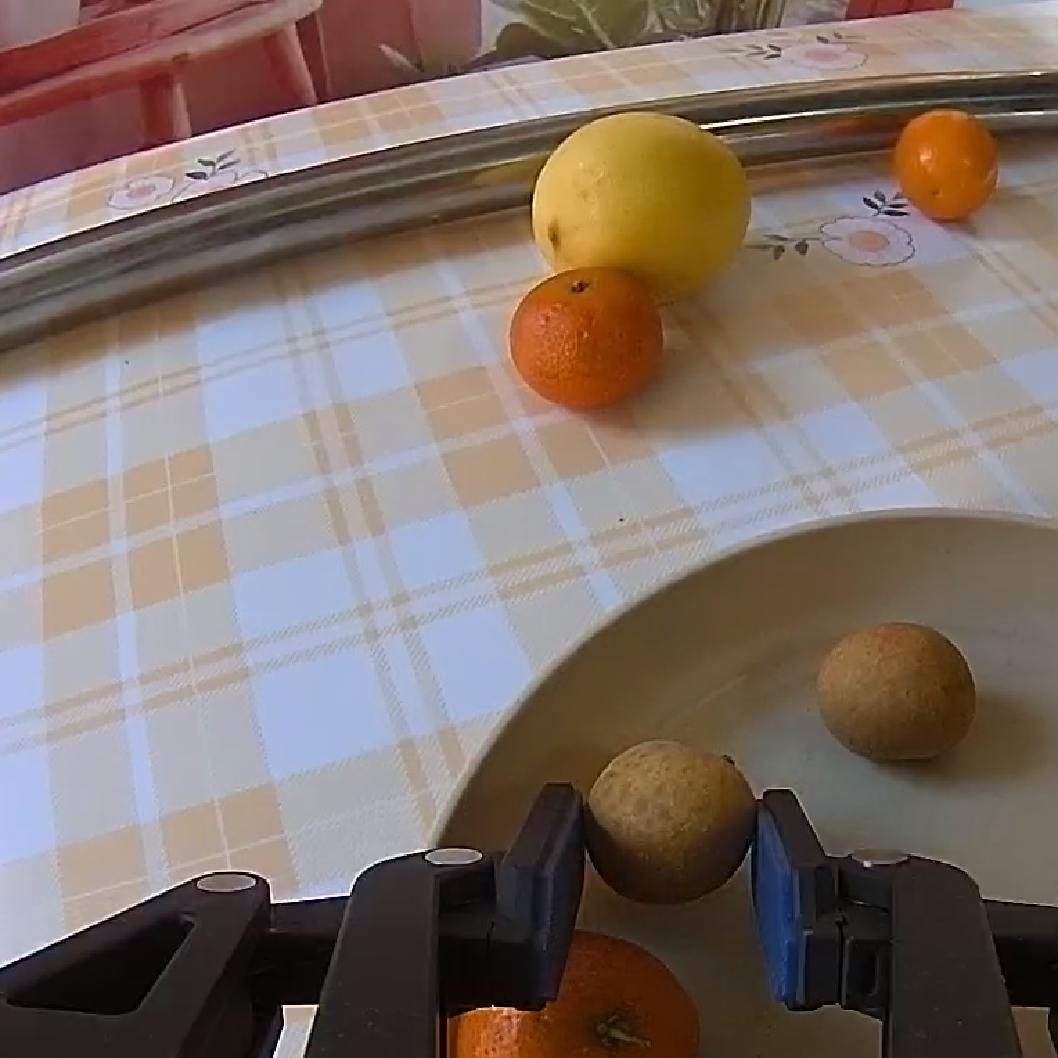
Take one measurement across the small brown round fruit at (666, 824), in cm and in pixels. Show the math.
True size ≈ 2.2 cm
Opposite edges: (644, 902), (689, 744)
Apparent size = √((689 - 644)² + (902 - 744)²) = 164 px
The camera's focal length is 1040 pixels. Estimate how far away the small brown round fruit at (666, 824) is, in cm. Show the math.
Depth = focal length × true size / apparent size = 1040 × 2.2 / 164 = 14.0 cm
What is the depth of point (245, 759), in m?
0.192
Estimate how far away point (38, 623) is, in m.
0.211
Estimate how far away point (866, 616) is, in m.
0.200
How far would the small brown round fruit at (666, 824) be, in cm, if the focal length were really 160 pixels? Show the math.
Depth = focal length × true size / apparent size = 160 × 2.2 / 164 = 2.1 cm
